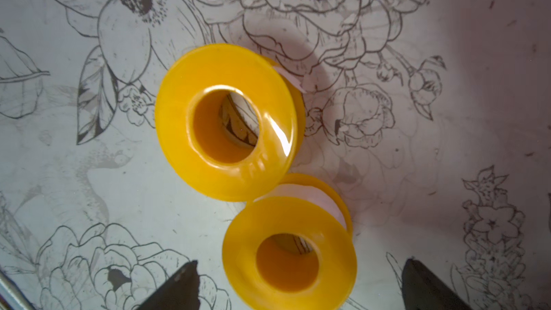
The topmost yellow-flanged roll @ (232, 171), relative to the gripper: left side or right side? Left
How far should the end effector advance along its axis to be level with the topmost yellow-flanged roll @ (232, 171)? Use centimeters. Around 1.8 centimeters
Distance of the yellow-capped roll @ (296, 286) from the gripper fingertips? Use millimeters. Around 11 millimeters
